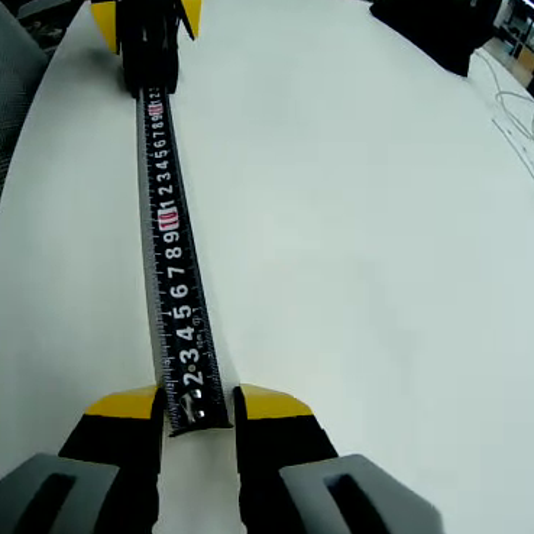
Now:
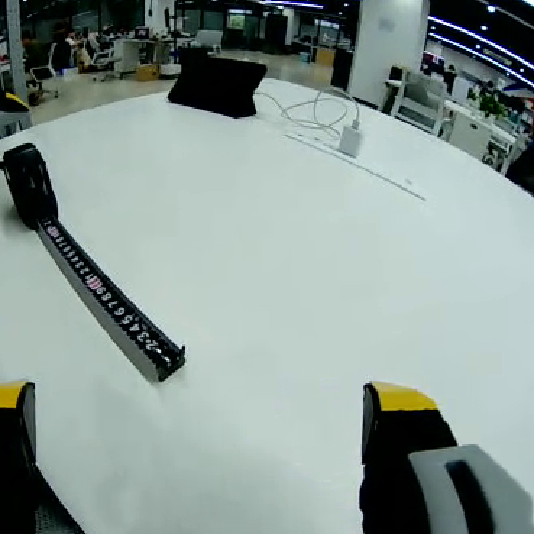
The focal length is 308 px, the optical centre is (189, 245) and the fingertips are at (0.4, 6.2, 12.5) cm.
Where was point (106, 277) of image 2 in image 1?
[187, 214]
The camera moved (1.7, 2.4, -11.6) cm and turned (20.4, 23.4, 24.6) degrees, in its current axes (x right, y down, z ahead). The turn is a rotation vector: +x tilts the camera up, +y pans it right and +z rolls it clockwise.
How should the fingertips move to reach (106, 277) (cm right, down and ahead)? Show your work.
Match in image 1: (187, 214)
Lens distortion: small
With the camera's turn undone = (187, 214) rotated by (-20.4, -23.4, -24.6) degrees = (65, 360)
Shift in y = 360 - 277 = 83 px
Pixels from centre = 360 - 245 = 115 px
Depth = (focal length * move down - pixels from centre * move ahead) / shift = (308 * 2.4 - 115 * (-11.6)) / 83 = (739.2 - (-1334)) / 83 = 2073.2 / 83 = 25.0 cm
Right of the camera ~ -6.9 cm
Down from the camera ~ 2.7 cm
Offset = (right, down, depth) - fingertips = (-6.9, 2.7, 25.0) - (0.4, 6.2, 12.5) = (-7.3, -3.5, 12.5) cm
Is that point where the fingertips would close? no
